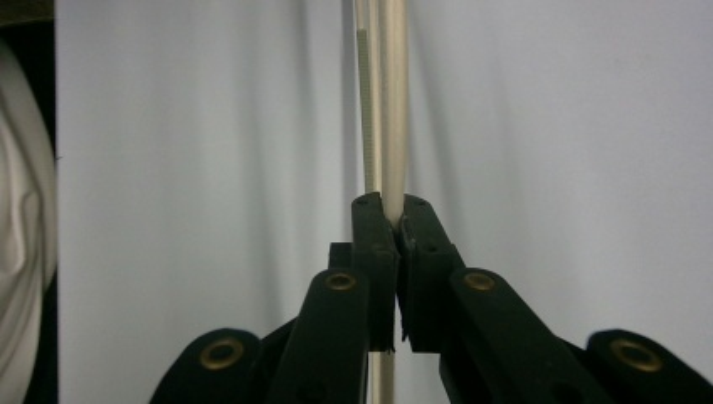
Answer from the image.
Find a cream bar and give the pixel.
(390, 101)
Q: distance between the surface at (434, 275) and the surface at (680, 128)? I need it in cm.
24.6 cm.
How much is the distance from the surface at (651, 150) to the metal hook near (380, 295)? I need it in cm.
Not in the image.
